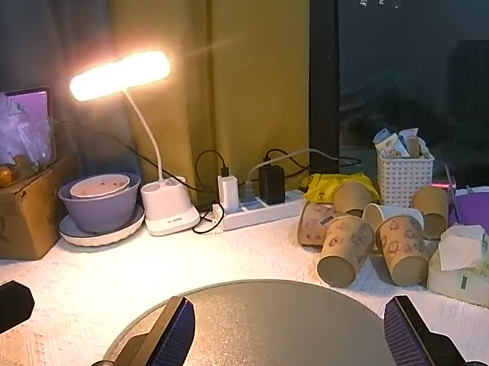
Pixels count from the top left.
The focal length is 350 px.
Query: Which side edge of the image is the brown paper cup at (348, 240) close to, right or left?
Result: right
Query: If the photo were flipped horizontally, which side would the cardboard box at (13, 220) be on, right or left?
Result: right
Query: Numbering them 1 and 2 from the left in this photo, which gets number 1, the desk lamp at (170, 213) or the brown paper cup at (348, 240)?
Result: the desk lamp
